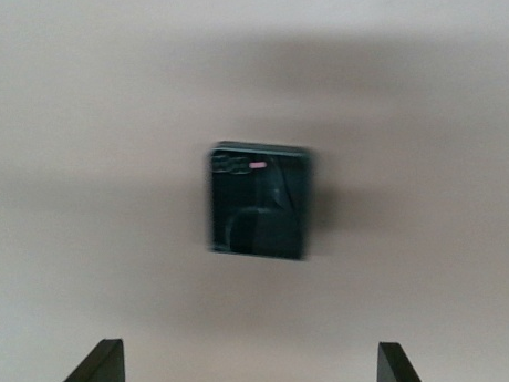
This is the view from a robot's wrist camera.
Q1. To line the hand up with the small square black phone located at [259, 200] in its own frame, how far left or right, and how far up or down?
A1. 0.003 meters left, then 0.042 meters up.

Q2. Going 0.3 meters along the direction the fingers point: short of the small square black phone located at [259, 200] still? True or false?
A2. False.

